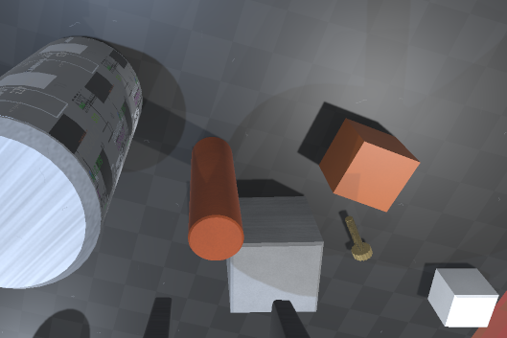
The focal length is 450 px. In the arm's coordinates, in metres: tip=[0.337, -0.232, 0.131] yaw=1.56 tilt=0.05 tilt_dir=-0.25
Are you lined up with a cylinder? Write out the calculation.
Cylinder: at (214, 202)
Spot straight below the gripper: (211, 133)
Gap right in the image: about 0.000 m
Gap up in the image: about -0.001 m
Image right, in the arm's axes = (cos(yaw), sin(yaw)) = (cos(1.56), sin(1.56)) = (0.011, 1.000)
Image up, in the arm's axes = (-sin(yaw), cos(yaw)) = (-1.000, 0.011)
Move = gap right * image right + gap up * image up = 0.000 * (0.011, 1.000) + (-0.001) * (-1.000, 0.011) = (0.001, 0.000) m
Target = tip + move = (0.337, -0.232) + (0.001, 0.000) = (0.338, -0.232) m
Distance to move = sqrt(0.001^2 + 0.000^2) = 0.001 m
Lined up (within 0.02 m)? 0.001 < 0.02, so yes
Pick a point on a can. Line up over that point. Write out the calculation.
Can: at (24, 167)
Spot straight below the gripper: (211, 133)
Gap right in the image: about -0.059 m
Gap up in the image: about 0.040 m (measured in the arm's xy plane; from this camera angle, the point appears below the landing spot)
Image right, in the arm's axes = (cos(yaw), sin(yaw)) = (cos(1.56), sin(1.56)) = (0.011, 1.000)
Image up, in the arm's axes = (-sin(yaw), cos(yaw)) = (-1.000, 0.011)
Move = gap right * image right + gap up * image up = -0.059 * (0.011, 1.000) + 0.040 * (-1.000, 0.011) = (-0.041, -0.059) m
Target = tip + move = (0.337, -0.232) + (-0.041, -0.059) = (0.296, -0.291) m
Distance to move = sqrt((-0.041)^2 + (-0.059)^2) = 0.072 m
Lined up to begin with (within 0.02 m)? 0.072 >= 0.02, so no
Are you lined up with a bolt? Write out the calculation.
Bolt: at (358, 246)
Spot straight below the gripper: (211, 133)
Gap right in the image: about 0.095 m
Gap up in the image: about -0.070 m
Image right, in the arm's axes = (cos(yaw), sin(yaw)) = (cos(1.56), sin(1.56)) = (0.011, 1.000)
Image up, in the arm's axes = (-sin(yaw), cos(yaw)) = (-1.000, 0.011)
Move = gap right * image right + gap up * image up = 0.095 * (0.011, 1.000) + (-0.070) * (-1.000, 0.011) = (0.071, 0.094) m
Target = tip + move = (0.337, -0.232) + (0.071, 0.094) = (0.408, -0.138) m
Distance to move = sqrt(0.071^2 + 0.094^2) = 0.118 m
Lined up (within 0.02 m)? 0.118 >= 0.02, so no
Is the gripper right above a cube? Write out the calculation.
Cube: at (276, 256)
Spot straight below the gripper: (211, 133)
Gap right in the image: about 0.036 m
Gap up in the image: about -0.048 m
Image right, in the arm's axes = (cos(yaw), sin(yaw)) = (cos(1.56), sin(1.56)) = (0.011, 1.000)
Image up, in the arm's axes = (-sin(yaw), cos(yaw)) = (-1.000, 0.011)
Move = gap right * image right + gap up * image up = 0.036 * (0.011, 1.000) + (-0.048) * (-1.000, 0.011) = (0.048, 0.035) m
Target = tip + move = (0.337, -0.232) + (0.048, 0.035) = (0.385, -0.197) m
Distance to move = sqrt(0.048^2 + 0.035^2) = 0.059 m
Lined up (within 0.02 m)? 0.059 >= 0.02, so no
